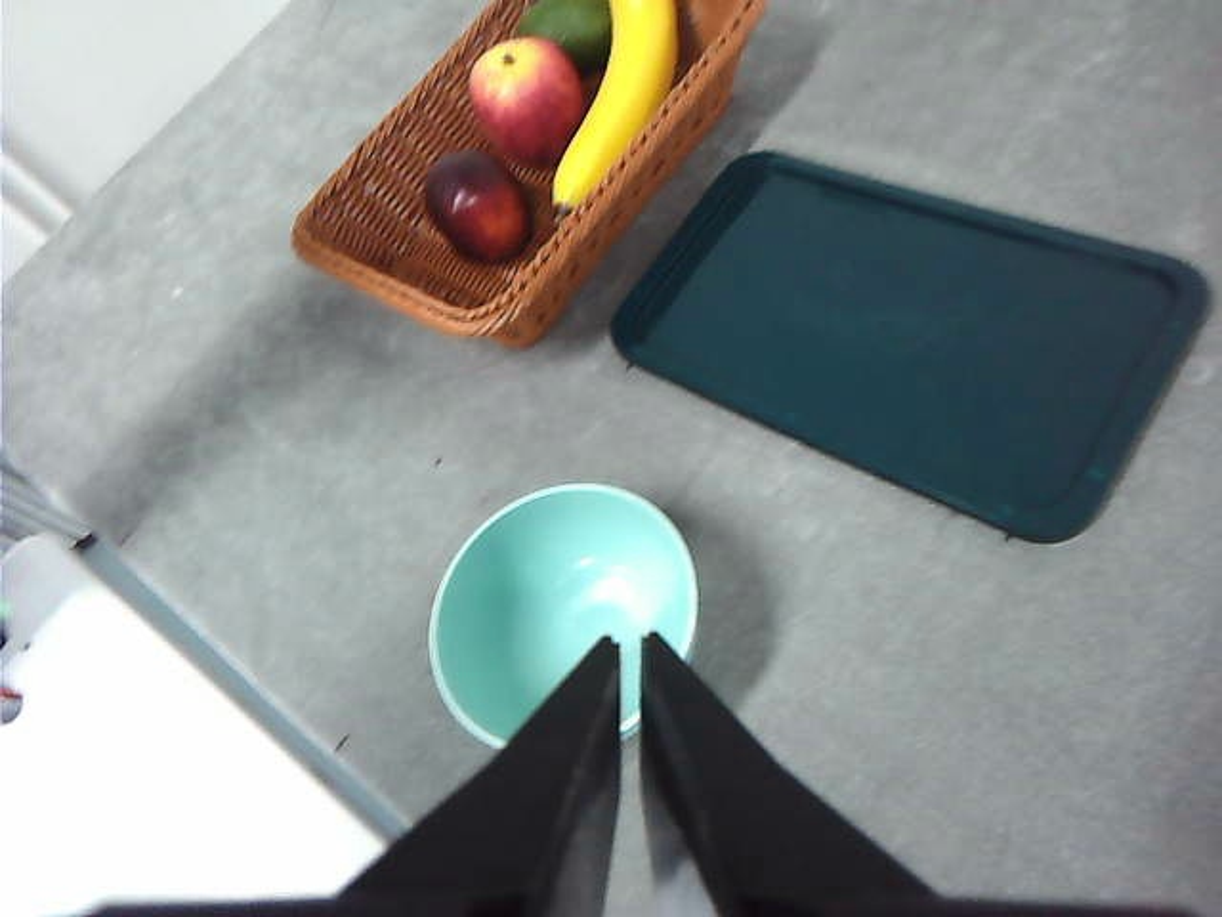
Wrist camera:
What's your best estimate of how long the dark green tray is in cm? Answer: 26.5
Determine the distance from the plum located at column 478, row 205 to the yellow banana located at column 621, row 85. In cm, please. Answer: 11.3
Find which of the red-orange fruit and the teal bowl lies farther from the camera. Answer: red-orange fruit
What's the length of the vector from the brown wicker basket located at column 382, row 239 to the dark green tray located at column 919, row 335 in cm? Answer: 34.3
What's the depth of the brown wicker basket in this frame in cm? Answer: 56.4
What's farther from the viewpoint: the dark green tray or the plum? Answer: plum
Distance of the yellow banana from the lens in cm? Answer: 51.4
